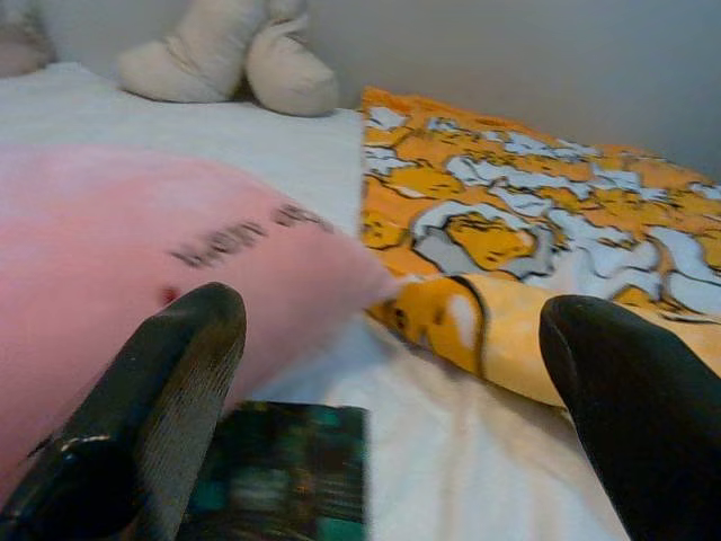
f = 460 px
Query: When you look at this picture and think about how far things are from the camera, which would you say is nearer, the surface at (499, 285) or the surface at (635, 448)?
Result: surface at (635, 448)
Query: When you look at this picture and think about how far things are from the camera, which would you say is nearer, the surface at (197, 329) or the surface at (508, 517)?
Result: surface at (197, 329)
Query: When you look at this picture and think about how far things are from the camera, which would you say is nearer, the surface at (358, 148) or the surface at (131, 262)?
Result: surface at (131, 262)
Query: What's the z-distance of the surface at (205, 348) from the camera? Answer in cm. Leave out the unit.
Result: 7.8
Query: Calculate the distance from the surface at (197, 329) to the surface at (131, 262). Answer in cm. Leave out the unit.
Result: 12.2
